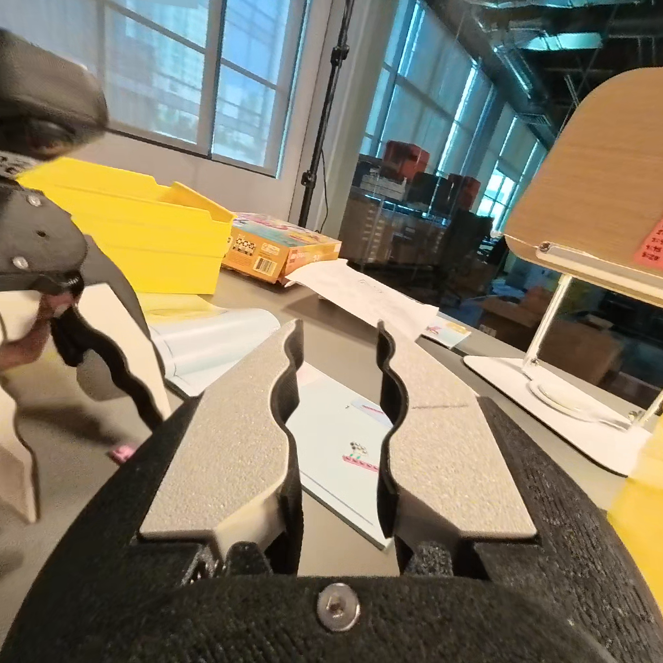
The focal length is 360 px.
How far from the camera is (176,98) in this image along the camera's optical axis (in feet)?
9.531

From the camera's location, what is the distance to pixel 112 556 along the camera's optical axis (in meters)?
0.059

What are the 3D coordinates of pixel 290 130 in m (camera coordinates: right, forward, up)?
(-0.374, 3.573, 1.860)

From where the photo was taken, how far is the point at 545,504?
64 mm

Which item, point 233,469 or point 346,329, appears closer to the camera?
point 233,469

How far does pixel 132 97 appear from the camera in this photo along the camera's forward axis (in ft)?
8.878

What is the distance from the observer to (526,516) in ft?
0.204

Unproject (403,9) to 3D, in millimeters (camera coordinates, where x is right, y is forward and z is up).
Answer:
(717, 3762, 3102)

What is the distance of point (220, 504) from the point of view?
66mm

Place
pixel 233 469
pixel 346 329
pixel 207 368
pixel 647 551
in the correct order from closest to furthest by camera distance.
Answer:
pixel 233 469
pixel 647 551
pixel 207 368
pixel 346 329

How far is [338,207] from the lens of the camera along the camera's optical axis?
391.9 centimetres

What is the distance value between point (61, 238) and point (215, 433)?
0.589ft

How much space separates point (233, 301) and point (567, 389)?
1.489ft

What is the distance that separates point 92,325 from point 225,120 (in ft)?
11.732

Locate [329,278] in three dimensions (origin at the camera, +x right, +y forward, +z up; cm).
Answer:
(-0.1, 52.3, 7.0)

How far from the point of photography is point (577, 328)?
8.312 feet

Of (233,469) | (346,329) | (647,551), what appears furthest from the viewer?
(346,329)

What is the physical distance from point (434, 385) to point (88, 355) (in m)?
0.206

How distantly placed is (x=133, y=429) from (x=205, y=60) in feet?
11.584

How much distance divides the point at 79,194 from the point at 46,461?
246 millimetres

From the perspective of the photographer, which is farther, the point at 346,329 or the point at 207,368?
the point at 346,329

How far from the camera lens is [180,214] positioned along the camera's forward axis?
391mm
